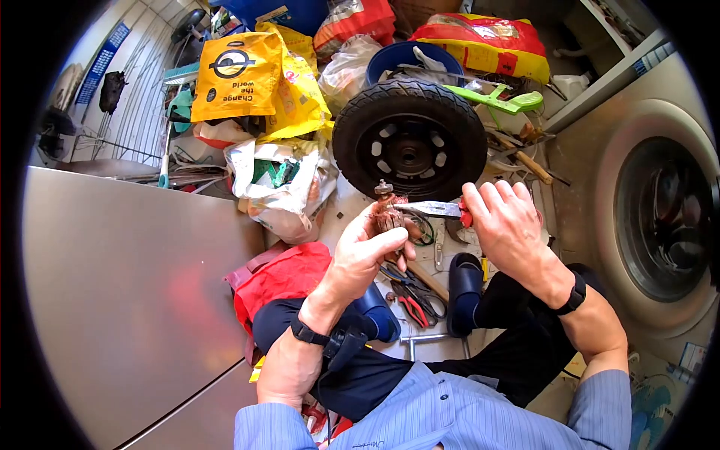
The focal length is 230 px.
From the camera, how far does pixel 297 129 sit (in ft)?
1.979

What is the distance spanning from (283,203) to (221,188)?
0.455 meters

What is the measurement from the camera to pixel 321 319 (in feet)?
0.921

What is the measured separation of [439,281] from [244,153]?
742 millimetres

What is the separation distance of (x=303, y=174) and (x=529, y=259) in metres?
0.550

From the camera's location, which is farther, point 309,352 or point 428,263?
point 428,263

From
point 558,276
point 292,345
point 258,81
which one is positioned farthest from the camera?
point 258,81

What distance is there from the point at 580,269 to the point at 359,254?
412mm

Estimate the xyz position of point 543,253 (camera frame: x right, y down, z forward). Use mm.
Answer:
(215, 27, 236)

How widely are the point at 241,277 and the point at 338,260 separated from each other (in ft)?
1.227

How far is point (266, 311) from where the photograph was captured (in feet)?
1.163

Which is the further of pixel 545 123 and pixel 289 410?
pixel 545 123

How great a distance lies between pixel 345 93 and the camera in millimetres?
599

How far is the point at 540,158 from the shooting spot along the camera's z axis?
2.126ft

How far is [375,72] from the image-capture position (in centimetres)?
54.3

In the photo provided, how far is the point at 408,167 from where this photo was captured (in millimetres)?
585

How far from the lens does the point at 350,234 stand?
0.894ft

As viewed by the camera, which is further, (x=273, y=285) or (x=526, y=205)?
(x=273, y=285)

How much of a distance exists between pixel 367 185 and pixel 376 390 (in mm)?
505

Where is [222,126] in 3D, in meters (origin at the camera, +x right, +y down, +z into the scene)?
(-0.474, -0.329, 0.543)

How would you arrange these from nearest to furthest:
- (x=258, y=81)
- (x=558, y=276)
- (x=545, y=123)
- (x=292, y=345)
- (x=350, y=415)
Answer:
(x=558, y=276) → (x=292, y=345) → (x=350, y=415) → (x=258, y=81) → (x=545, y=123)

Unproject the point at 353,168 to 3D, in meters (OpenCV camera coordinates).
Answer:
(-0.058, -0.170, 0.600)

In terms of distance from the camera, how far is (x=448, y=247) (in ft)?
2.393
